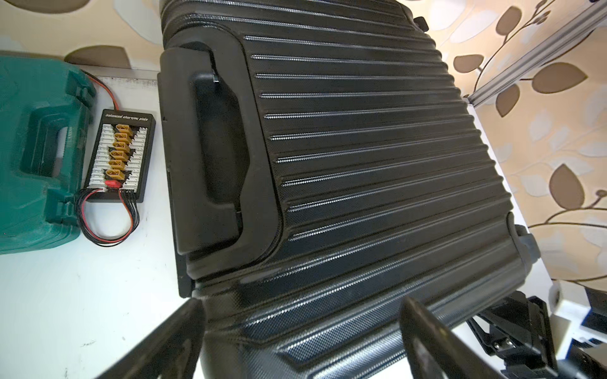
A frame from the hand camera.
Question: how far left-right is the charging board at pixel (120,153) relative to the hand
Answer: Left: 26.8 centimeters.

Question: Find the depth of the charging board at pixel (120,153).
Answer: About 31.1 centimeters.

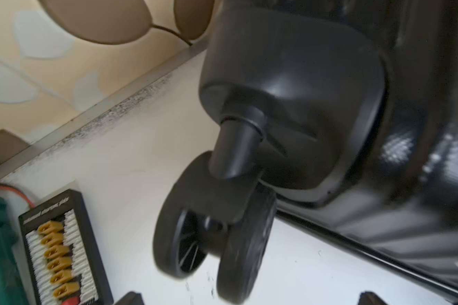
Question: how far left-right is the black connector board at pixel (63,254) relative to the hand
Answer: Left: 21.1 centimeters.

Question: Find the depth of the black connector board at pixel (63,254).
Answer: About 26.0 centimeters.

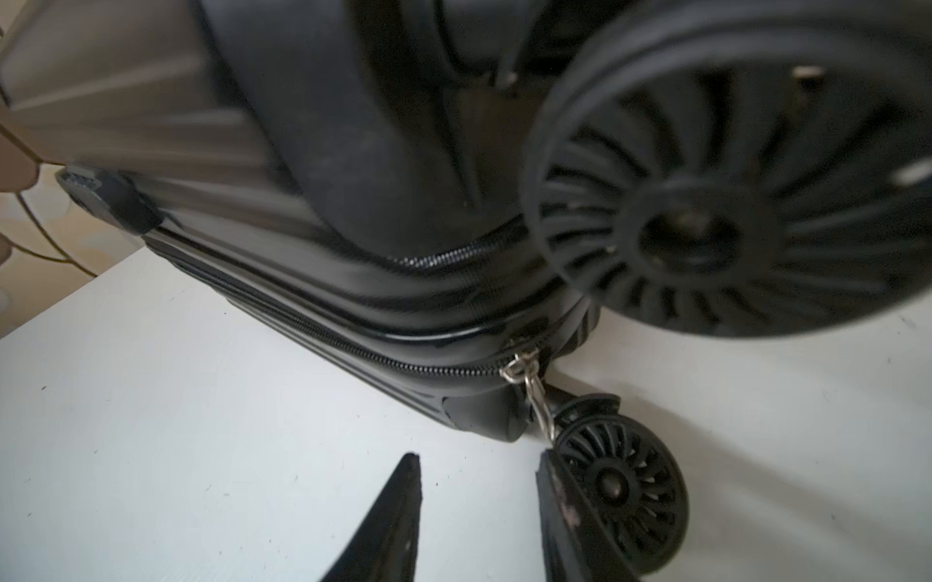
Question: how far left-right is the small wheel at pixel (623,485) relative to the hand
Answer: Right: 6.1 centimeters.

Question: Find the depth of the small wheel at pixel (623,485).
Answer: About 13.0 centimeters.

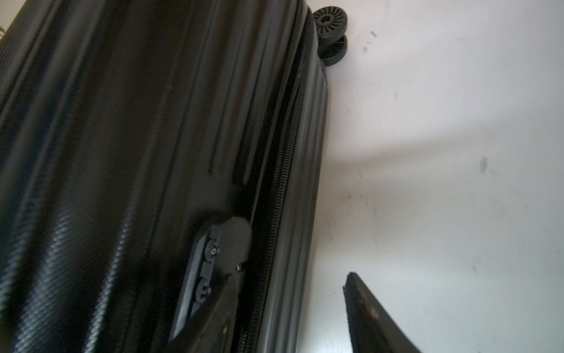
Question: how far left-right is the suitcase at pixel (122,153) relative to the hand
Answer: Left: 5.9 centimeters.

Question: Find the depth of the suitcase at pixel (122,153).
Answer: About 7.2 centimeters.

